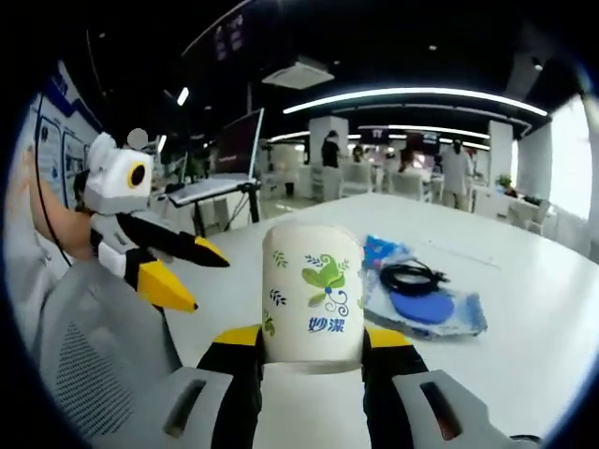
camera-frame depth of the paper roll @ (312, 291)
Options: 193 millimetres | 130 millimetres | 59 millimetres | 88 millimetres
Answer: 88 millimetres
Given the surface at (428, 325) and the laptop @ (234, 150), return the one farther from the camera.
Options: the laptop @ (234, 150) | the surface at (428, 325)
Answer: the laptop @ (234, 150)
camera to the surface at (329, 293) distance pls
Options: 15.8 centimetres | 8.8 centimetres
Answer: 8.8 centimetres
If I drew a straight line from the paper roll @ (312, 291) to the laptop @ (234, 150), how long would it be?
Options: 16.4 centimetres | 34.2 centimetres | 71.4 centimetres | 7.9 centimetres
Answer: 71.4 centimetres
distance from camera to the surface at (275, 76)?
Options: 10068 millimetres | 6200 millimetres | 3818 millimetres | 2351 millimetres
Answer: 2351 millimetres
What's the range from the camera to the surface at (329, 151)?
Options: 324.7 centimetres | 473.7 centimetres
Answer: 324.7 centimetres
